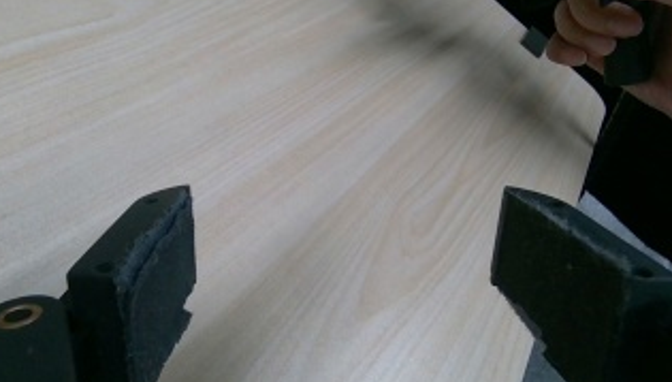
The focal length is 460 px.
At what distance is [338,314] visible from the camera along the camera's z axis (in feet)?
0.547

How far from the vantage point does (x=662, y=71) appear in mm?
284

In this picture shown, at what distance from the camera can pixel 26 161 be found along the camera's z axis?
0.140m

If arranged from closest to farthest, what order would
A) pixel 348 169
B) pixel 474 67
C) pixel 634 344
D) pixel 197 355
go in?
pixel 634 344, pixel 197 355, pixel 348 169, pixel 474 67

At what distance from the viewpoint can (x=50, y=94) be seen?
0.512 ft

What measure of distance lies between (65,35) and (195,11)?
0.064 meters

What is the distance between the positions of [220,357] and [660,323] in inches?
4.36

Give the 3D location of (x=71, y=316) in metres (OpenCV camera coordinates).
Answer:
(-0.039, 0.019, 0.066)

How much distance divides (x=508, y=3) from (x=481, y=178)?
10.32 inches

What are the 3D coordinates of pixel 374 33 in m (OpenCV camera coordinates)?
(0.023, -0.098, 0.288)

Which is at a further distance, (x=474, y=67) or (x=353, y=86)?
(x=474, y=67)

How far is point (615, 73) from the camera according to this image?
0.287 m

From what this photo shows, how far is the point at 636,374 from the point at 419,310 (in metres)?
0.116

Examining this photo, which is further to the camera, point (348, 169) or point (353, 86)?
point (353, 86)

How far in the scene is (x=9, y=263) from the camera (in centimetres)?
12.3

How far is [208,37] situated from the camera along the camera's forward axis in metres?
0.212

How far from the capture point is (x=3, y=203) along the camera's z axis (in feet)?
0.426

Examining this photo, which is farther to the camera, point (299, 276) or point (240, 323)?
point (299, 276)

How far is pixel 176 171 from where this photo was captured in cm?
16.5

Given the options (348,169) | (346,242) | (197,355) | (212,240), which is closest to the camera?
(197,355)

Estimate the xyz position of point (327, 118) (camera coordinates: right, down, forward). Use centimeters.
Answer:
(-0.4, -3.5, 22.3)

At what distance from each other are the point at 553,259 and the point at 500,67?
297 mm
